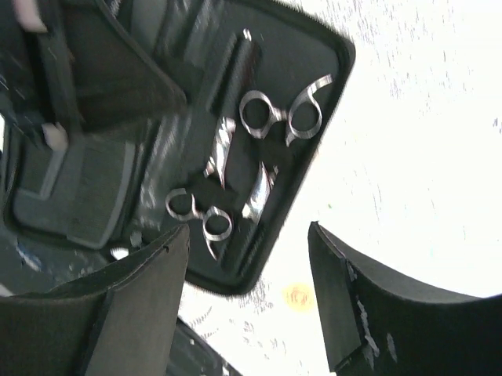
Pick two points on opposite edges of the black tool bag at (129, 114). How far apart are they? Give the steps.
Physical size ≈ 17.2 cm
Edges: (6, 80), (308, 165)
Size in the image = sqrt((308 - 6)^2 + (165 - 80)^2) = 314 px
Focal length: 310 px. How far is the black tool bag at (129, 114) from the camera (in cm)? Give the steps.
Depth = focal length * physical size / size in the image = 310 * 17.2 / 314 = 17.0 cm
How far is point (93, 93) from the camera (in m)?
0.154
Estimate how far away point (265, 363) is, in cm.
30.0
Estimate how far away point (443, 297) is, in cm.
6.2
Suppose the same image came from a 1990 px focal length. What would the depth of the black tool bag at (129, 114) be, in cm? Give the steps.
Depth = focal length * physical size / size in the image = 1990 * 17.2 / 314 = 109.0 cm
